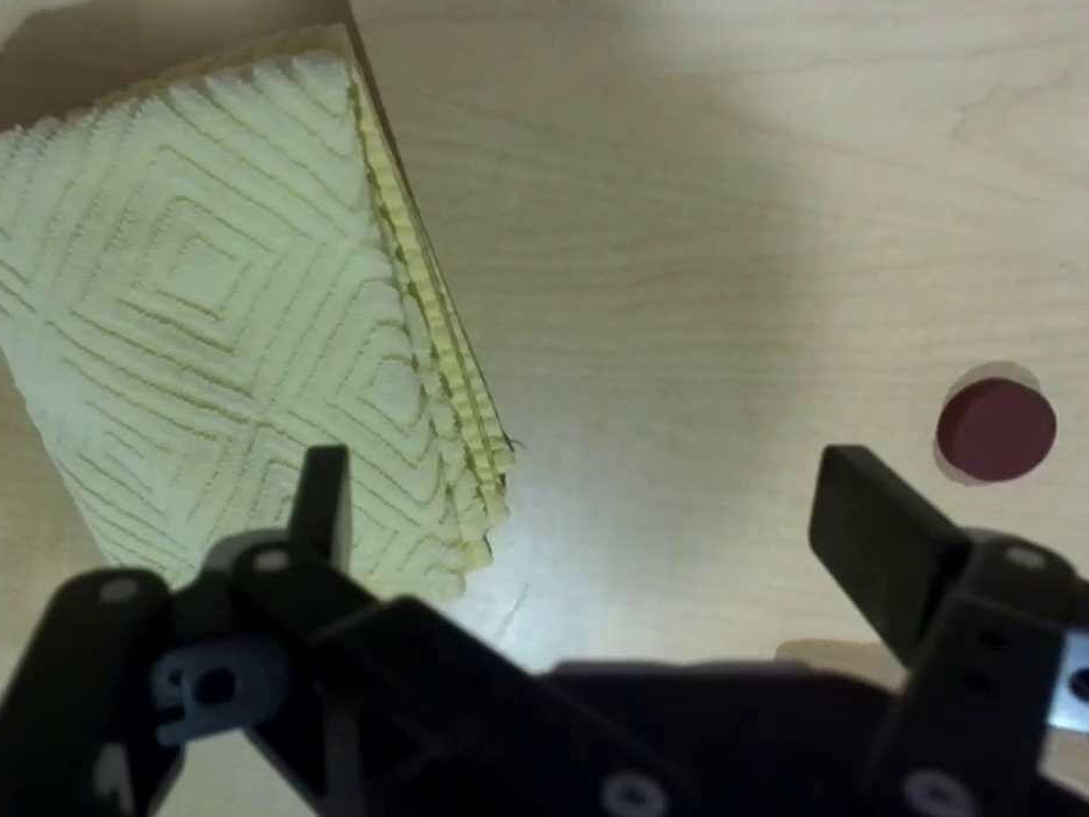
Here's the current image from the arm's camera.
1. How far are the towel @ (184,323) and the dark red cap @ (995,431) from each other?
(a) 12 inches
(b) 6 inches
a
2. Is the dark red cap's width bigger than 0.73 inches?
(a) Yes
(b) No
a
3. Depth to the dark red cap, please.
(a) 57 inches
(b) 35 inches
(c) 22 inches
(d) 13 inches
d
